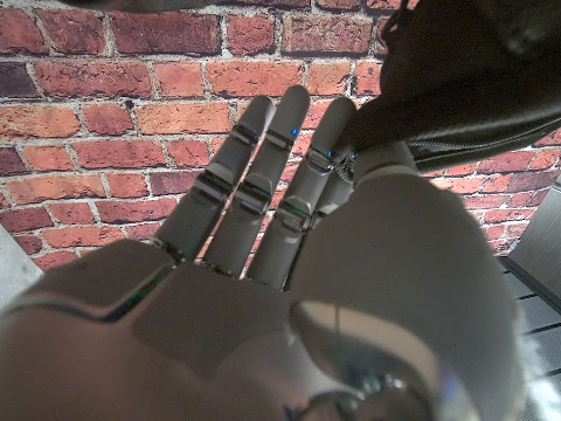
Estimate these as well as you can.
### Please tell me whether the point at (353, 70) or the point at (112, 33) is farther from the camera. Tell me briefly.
The point at (353, 70) is deeper.

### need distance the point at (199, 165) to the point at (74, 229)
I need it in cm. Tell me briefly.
I get 36.4 centimeters.

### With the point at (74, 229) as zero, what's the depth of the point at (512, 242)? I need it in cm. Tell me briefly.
Estimated 35.4 centimeters.

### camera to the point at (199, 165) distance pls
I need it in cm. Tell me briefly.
Depth: 60.4 centimeters.

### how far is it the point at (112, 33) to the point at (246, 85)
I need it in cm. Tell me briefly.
My estimate is 23.8 centimeters.

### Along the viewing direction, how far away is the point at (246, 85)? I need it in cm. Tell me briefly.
53.2 centimeters, roughly.

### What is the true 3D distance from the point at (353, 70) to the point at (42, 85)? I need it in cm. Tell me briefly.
Around 59.2 centimeters.

